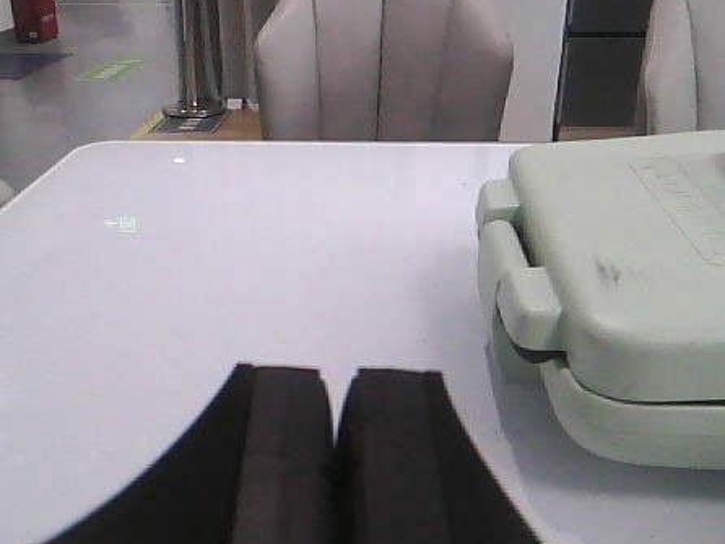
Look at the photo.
sensor-to-point (282,135) distance:
155 cm
point (490,375) to point (434,177) dist:
37 cm
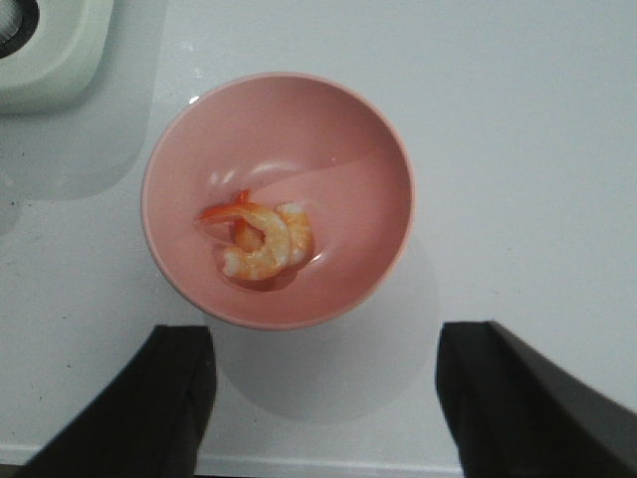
sensor-to-point (286,294) distance:
28 cm
point (407,319) to point (286,294) dist:
7 cm
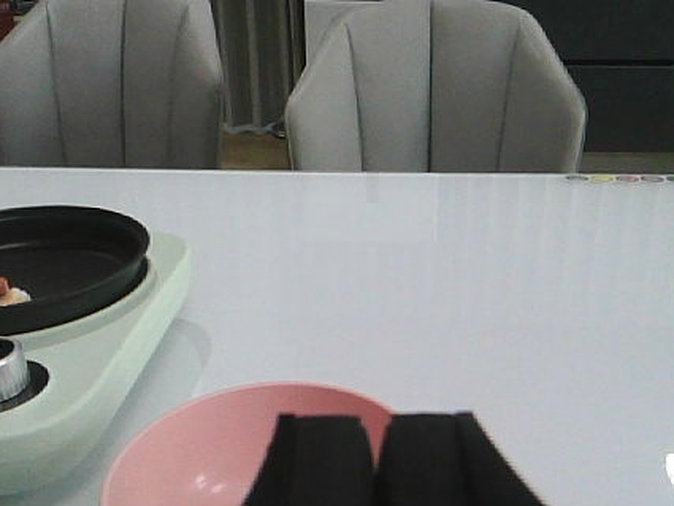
sensor-to-point (474,476) distance:
9 cm
point (495,386) to point (83,134) dist:
138 cm
